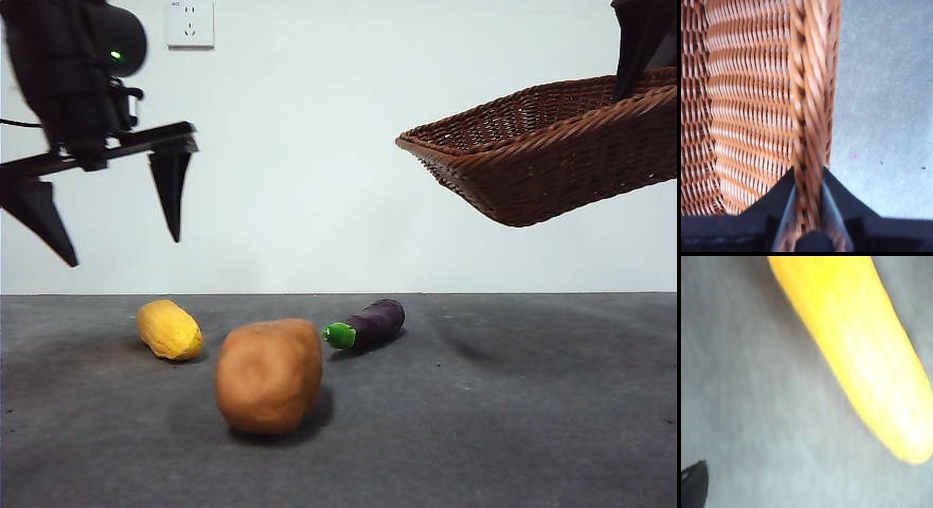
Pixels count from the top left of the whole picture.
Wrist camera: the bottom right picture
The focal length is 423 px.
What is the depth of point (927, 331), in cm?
23.6
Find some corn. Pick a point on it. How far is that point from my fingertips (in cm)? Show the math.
Where the fingertips would meet: pixel (849, 472), depth ≈ 13.3 cm
Corn: pixel (852, 325), depth ≈ 18.6 cm
Ahead = object depth − fingertip depth = 18.6 − 13.3 = 5.3 cm
Right of the fingertips ≈ 0.1 cm
Down from the fingertips ≈ -5.4 cm
Distance = √(ahead² + right² + down²) = √(5.3² + 0.1² + (-5.4)²) = 7.6 cm
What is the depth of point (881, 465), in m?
0.240
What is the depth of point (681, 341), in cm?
20.7
